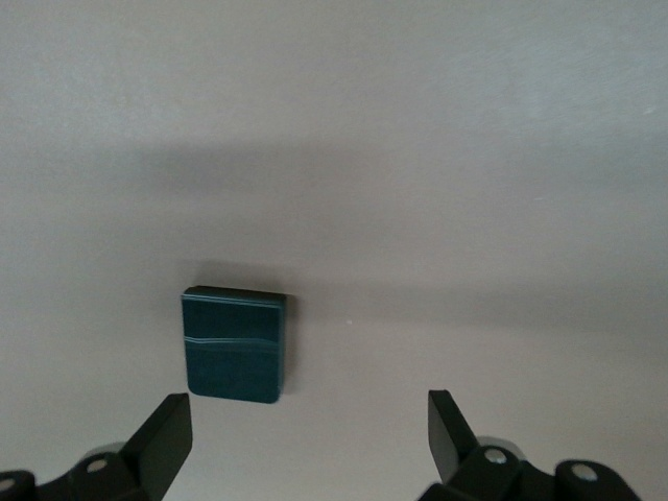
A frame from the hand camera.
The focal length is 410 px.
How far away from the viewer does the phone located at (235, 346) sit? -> About 11.5 in
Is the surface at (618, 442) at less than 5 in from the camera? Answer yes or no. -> No
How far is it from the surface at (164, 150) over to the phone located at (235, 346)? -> About 5.7 in
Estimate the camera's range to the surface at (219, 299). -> About 11.1 in
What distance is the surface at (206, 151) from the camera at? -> About 10.5 in
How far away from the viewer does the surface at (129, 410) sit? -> About 13.3 in
